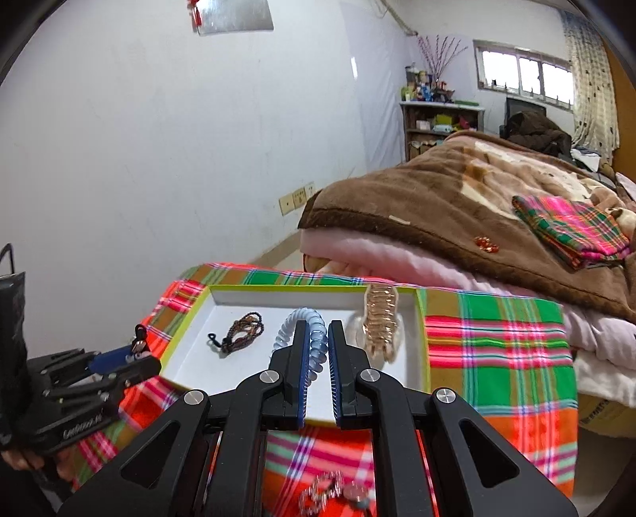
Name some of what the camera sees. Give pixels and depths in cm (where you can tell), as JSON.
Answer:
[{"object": "brown blanket", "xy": [457, 199], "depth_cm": 46.7}, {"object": "sparkly pink hair tie", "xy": [330, 490]}, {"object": "yellow-rimmed white tray", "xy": [278, 289], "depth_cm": 30.0}, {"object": "brown beaded bracelet", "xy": [242, 332]}, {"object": "pale blue coil hair tie", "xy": [318, 335]}]

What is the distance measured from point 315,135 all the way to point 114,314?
1.27m

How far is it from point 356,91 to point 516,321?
1603 millimetres

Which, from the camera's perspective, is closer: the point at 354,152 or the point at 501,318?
the point at 501,318

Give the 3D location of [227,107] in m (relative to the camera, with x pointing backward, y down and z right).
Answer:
(-0.783, -0.639, -0.356)

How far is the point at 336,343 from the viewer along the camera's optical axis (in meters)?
0.10

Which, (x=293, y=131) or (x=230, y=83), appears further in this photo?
(x=293, y=131)

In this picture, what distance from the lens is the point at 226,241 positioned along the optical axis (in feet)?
3.32

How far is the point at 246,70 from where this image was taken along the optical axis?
75.8 centimetres

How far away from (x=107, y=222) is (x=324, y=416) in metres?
0.88

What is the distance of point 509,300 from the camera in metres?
0.24

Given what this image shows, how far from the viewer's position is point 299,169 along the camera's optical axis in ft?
3.88

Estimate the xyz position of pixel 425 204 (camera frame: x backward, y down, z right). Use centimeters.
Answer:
(-43.6, -12.2, 21.5)

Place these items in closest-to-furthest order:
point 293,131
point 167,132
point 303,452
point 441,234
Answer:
1. point 303,452
2. point 441,234
3. point 167,132
4. point 293,131

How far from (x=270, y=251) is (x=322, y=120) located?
77.3 centimetres

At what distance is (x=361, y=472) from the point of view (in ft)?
0.47

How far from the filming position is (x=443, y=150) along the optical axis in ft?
2.46

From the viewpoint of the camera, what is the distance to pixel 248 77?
0.78 metres
